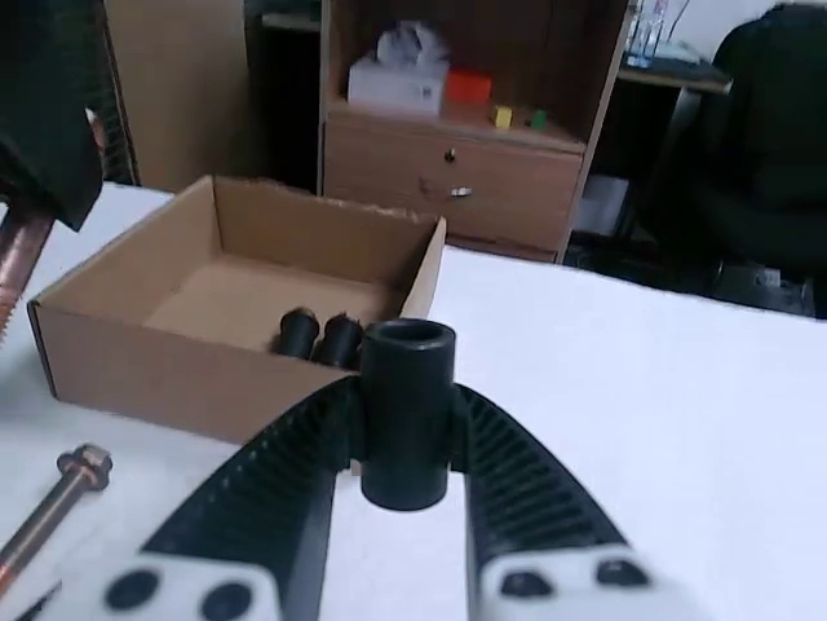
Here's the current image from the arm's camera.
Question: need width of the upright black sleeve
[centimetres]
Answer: 1.9

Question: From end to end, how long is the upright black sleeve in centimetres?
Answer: 4.2

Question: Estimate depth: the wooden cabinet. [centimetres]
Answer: 114.4

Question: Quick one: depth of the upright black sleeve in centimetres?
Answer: 12.0

